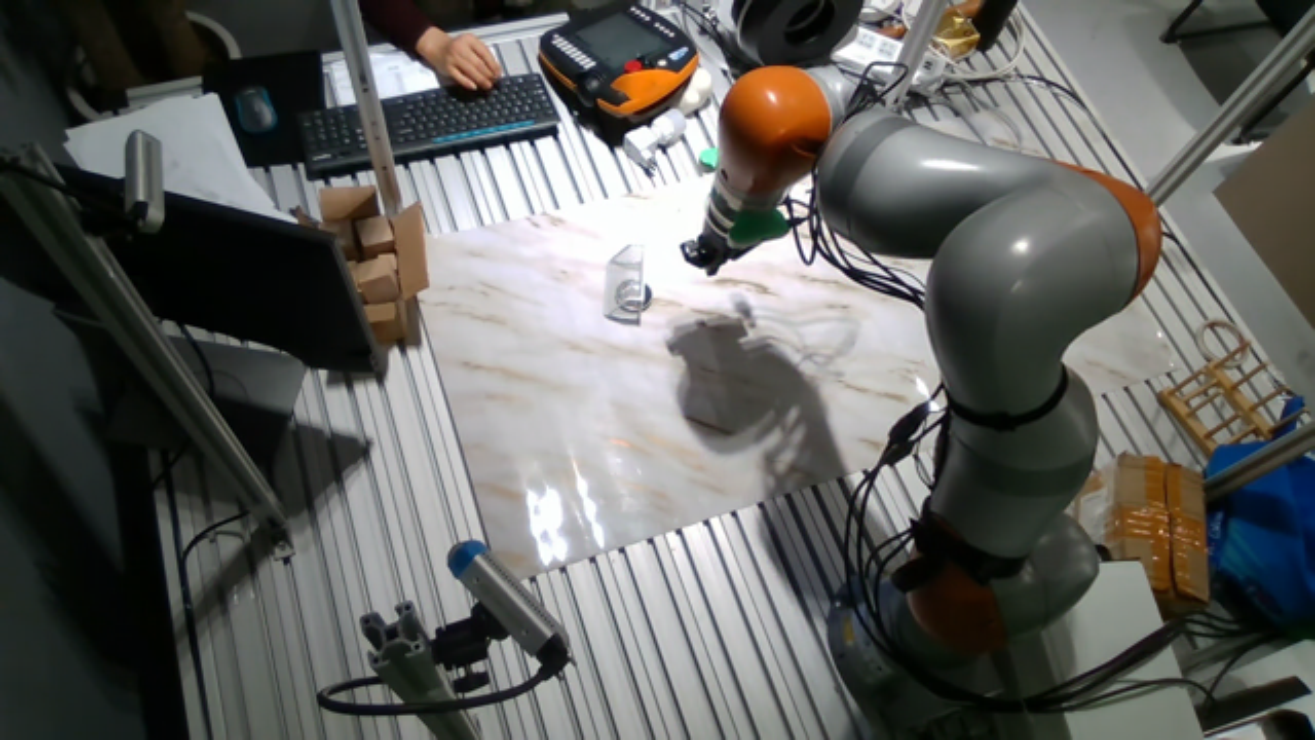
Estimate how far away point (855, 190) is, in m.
0.906
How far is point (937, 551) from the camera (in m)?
0.947
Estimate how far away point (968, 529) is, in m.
0.919
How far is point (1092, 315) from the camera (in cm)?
76.9
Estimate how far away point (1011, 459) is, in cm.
86.2
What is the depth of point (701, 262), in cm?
136.9
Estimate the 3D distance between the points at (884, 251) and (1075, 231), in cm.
21.0
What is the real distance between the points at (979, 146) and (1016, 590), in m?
0.437
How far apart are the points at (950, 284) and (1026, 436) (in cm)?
17.3
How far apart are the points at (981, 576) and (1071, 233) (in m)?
0.359
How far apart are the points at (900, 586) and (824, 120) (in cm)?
51.9
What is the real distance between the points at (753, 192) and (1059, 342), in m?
0.463
